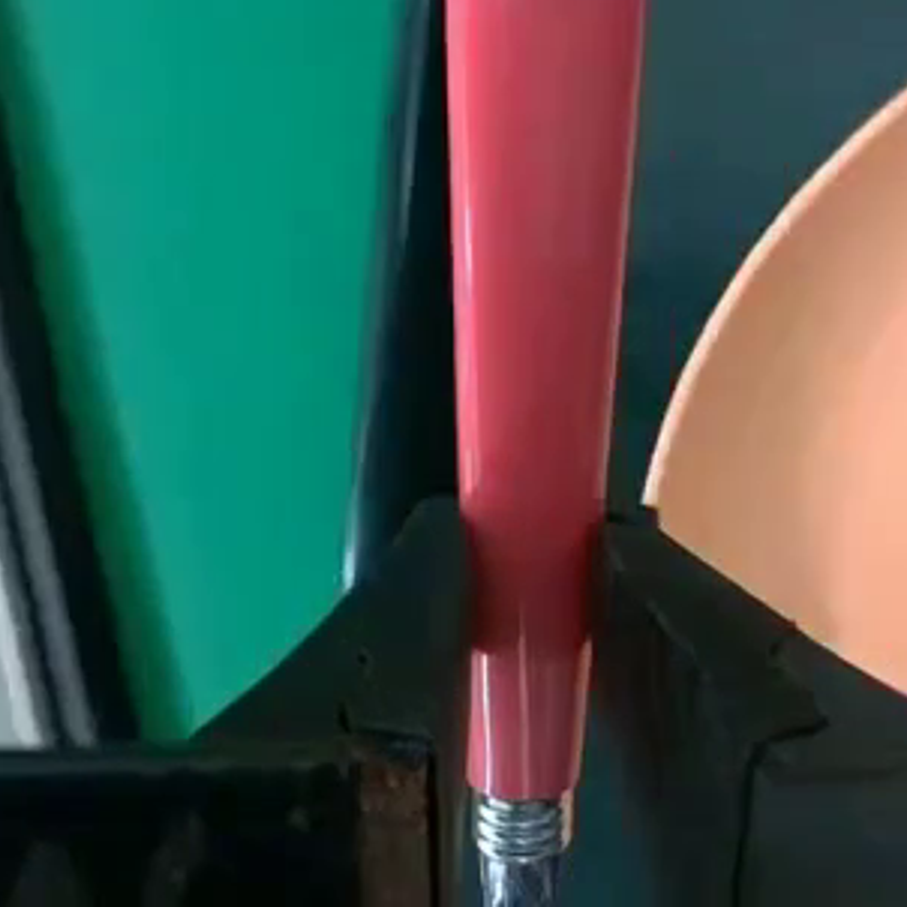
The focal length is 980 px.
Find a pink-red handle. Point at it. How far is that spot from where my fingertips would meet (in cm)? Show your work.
Where the fingertips would meet: pixel (528, 547), depth ≈ 11.0 cm
Pink-red handle: pixel (542, 247), depth ≈ 8.4 cm
Forward = object depth - fingertip depth = 8.4 - 11.0 = -2.6 cm
Right of the fingertips ≈ -0.1 cm
Down from the fingertips ≈ -3.0 cm
Total distance = sqrt(forward^2 + right^2 + down^2) = sqrt((-2.6)^2 + (-0.1)^2 + (-3.0)^2) = 4.0 cm
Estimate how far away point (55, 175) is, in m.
0.258
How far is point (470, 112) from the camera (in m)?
0.082
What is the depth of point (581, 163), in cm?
8.1
